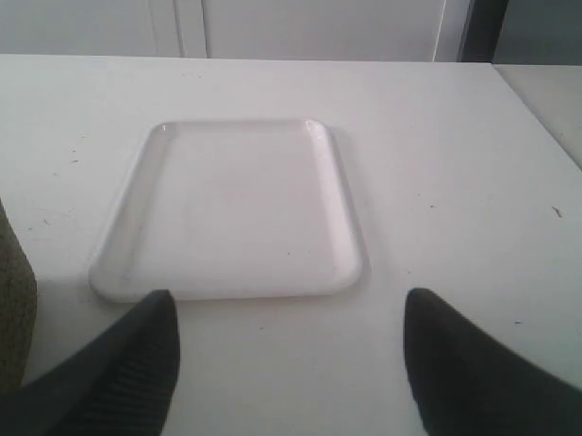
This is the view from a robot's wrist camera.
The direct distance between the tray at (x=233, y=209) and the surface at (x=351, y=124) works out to 20 centimetres.
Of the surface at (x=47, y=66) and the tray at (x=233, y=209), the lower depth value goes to the tray at (x=233, y=209).
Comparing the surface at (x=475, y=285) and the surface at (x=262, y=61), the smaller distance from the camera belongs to the surface at (x=475, y=285).
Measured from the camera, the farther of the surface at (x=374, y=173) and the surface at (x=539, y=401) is the surface at (x=374, y=173).
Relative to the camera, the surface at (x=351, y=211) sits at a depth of 39 centimetres.
